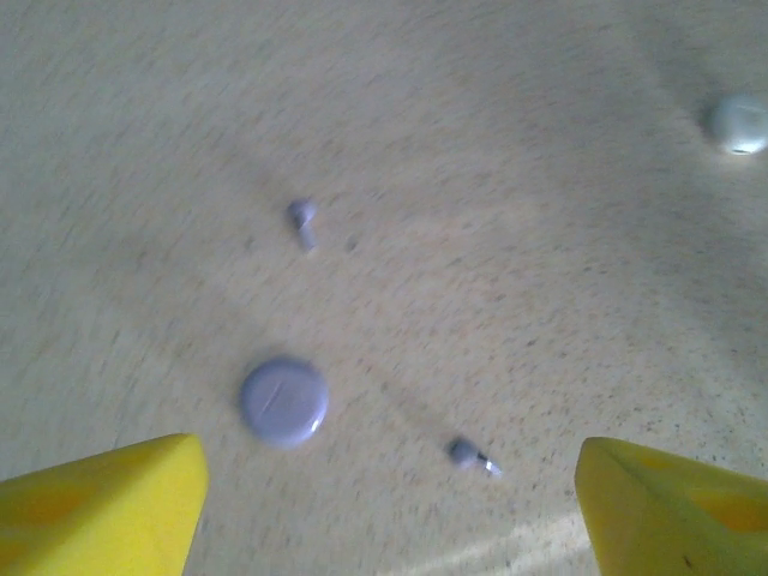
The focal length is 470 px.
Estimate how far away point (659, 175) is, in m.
0.359
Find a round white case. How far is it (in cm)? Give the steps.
Location: (738, 124)
Opposite edges: (738, 95), (738, 154)
Span in pixels = 154 - 95 = 59 px
Physical span ≈ 4.6 cm
Distance = focal length * physical span / span in pixels = 470 * 4.6 / 59 = 36.6 cm
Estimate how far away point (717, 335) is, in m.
0.341
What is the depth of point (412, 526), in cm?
27.9
